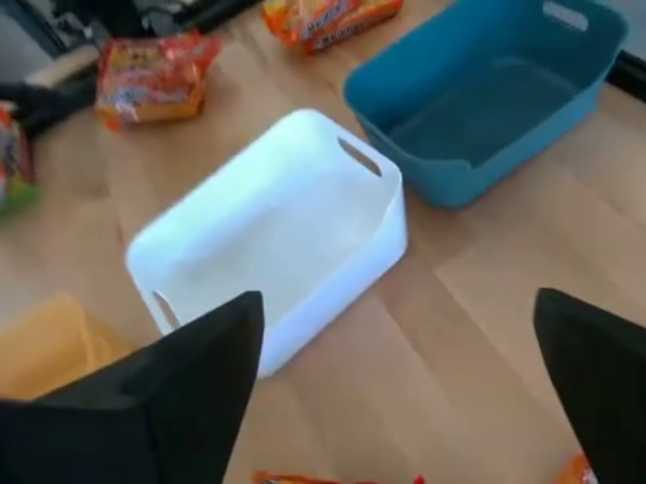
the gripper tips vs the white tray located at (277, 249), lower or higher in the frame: lower
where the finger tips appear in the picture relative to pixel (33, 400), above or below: above
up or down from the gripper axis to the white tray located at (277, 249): down
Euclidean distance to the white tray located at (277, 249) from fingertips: 30.6 centimetres
